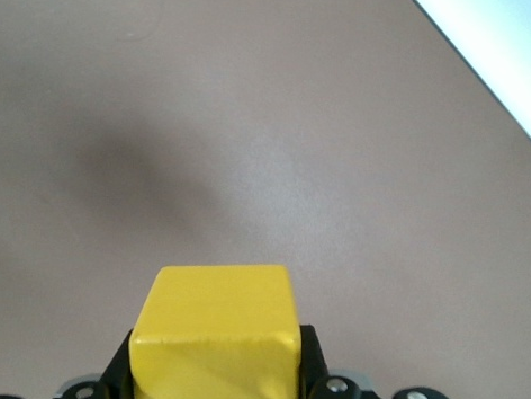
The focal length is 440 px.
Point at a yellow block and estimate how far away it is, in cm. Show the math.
Location: (216, 334)
Opposite edges: (131, 361), (298, 361)
Size in pixels = 298 - 131 = 167 px
Actual size: about 4.8 cm
Depth = focal length * actual size / size in pixels = 440 * 4.8 / 167 = 12.6 cm
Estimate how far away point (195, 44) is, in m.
0.325
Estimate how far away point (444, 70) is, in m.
0.347
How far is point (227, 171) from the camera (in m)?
0.337
